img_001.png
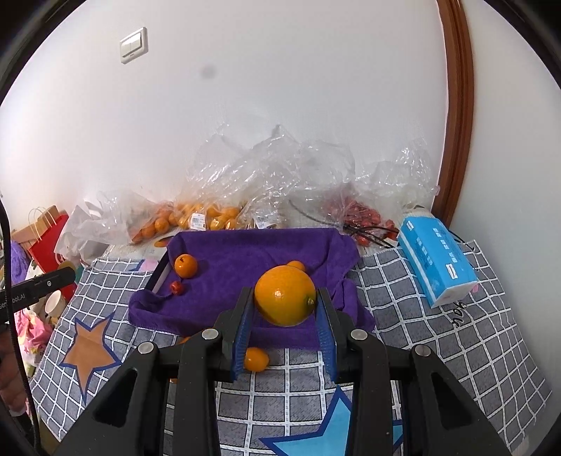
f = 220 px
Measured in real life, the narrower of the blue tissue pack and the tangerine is the tangerine.
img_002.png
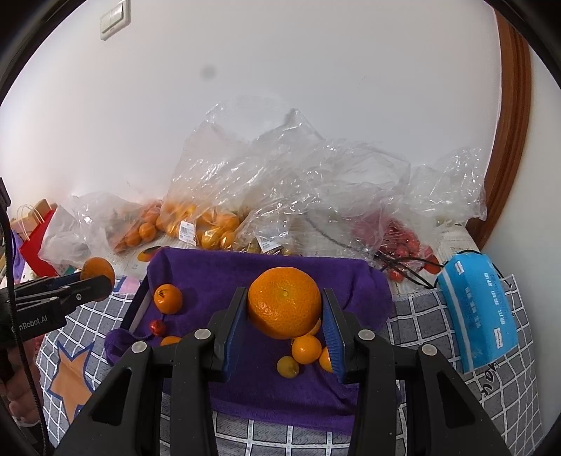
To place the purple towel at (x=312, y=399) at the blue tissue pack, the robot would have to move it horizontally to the right in the image.
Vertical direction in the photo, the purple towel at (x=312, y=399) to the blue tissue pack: up.
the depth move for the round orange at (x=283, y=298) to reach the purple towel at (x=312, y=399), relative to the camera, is farther
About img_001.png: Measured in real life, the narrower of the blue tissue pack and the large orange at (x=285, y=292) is the large orange.
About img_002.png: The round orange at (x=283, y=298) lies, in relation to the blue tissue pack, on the left side of it in the image.
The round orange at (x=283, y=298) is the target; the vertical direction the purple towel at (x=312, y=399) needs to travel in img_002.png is up.
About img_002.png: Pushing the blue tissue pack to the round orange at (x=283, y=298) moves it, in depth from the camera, closer
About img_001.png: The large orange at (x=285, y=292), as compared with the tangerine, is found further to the right in the image.
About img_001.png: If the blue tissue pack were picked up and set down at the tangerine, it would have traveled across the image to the left.
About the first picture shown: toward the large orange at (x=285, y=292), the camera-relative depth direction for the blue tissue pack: closer
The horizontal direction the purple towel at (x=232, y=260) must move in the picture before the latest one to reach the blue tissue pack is right.
